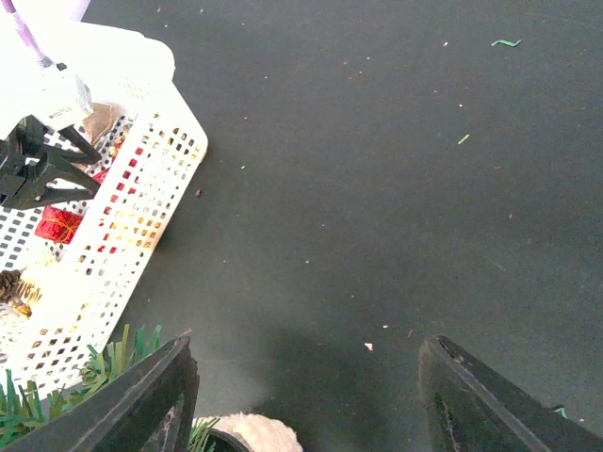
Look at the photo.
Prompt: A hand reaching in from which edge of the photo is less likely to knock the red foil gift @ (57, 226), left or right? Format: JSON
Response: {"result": "right"}

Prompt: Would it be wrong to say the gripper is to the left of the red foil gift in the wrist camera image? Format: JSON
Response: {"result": "yes"}

